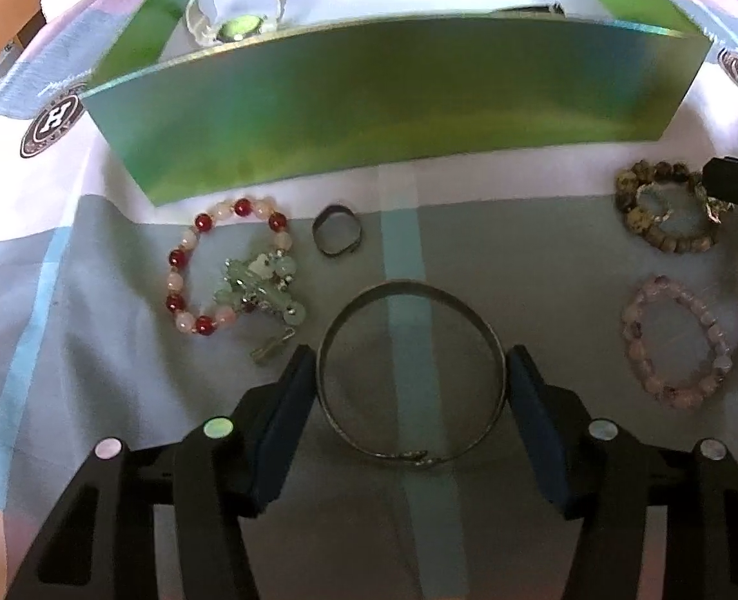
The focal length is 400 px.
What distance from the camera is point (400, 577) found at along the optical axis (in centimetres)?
10.5

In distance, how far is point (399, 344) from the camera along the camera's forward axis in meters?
0.136

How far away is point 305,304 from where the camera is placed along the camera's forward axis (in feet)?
0.474

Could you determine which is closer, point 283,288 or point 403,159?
point 283,288

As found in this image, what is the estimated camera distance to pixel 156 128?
12.5 cm

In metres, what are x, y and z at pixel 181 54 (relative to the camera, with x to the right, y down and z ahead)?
(-0.118, -0.141, 0.185)

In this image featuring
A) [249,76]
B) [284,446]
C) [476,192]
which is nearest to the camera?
[284,446]

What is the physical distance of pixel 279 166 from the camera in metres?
0.157

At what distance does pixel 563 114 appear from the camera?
14.4 cm

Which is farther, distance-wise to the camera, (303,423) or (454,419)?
(454,419)

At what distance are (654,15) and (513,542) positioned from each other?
252 millimetres

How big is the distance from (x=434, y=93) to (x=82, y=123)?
247 mm

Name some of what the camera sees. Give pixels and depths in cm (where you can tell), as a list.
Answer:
- metal bangle [410,371]
- red-and-white bead bracelet [216,274]
- jade charm [262,287]: 13.8 cm
- bedsheet [87,422]: 11.5 cm
- dark ring [337,232]
- pink bead bracelet [677,342]

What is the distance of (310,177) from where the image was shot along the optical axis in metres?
0.166

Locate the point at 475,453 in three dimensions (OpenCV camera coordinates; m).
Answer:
(0.034, 0.051, 0.120)

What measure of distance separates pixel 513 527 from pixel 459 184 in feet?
0.442

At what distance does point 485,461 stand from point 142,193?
0.188 metres

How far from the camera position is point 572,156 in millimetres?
161
